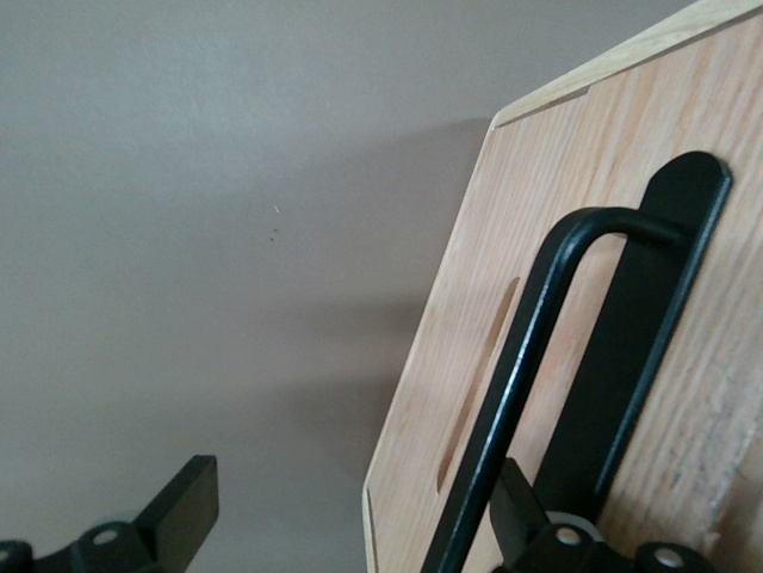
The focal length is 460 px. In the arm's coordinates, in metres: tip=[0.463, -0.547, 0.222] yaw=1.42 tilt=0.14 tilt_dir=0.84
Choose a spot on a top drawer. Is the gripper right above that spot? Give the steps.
Top drawer: at (729, 359)
Going straight down, the gripper lands at: (336, 293)
Offset right in the picture ~ 0.080 m
Offset up in the picture ~ 0.051 m, after correcting for the viewing angle (in raw pixels, the point is below the landing spot)
Picture right, in the arm's axes = (cos(yaw), sin(yaw)) = (cos(1.42), sin(1.42)) = (0.150, 0.989)
Picture up, in the arm's axes = (-sin(yaw), cos(yaw)) = (-0.989, 0.150)
Move = offset right * picture right + offset up * picture up = 0.080 * (0.150, 0.989) + 0.051 * (-0.989, 0.150) = (-0.038, 0.087) m
New position = tip + move = (0.463, -0.547) + (-0.038, 0.087) = (0.425, -0.460) m
Length of the move = sqrt((-0.038)**2 + 0.087**2) = 0.095 m
Lined up (within 0.02 m)? 0.095 >= 0.02, so no
